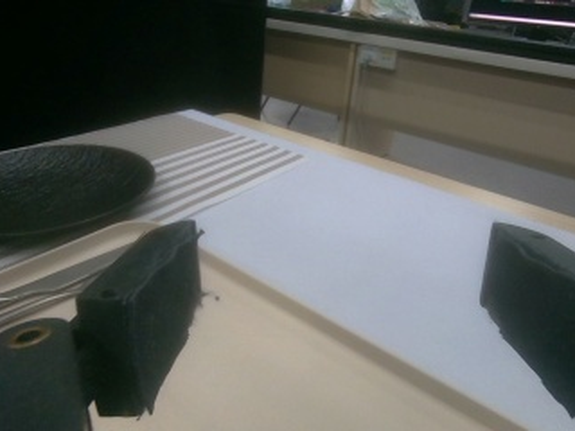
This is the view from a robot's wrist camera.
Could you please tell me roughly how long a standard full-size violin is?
A full-size violin is about 60 centimetres long.
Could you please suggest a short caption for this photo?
A robot gripper reaches over a table set with a cream tray and a dark plate.
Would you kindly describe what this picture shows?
Two dark gripper fingers are held over a cream tray on a table, with a black round plate on a striped mat to the left, a white surface beside the tray, and a workbench in the background.
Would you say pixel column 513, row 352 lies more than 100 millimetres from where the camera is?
yes
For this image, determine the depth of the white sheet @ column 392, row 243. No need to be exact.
About 381 millimetres from the camera.
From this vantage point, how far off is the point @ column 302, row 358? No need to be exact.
The point @ column 302, row 358 sits about 255 millimetres away.
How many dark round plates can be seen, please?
One dark plate.
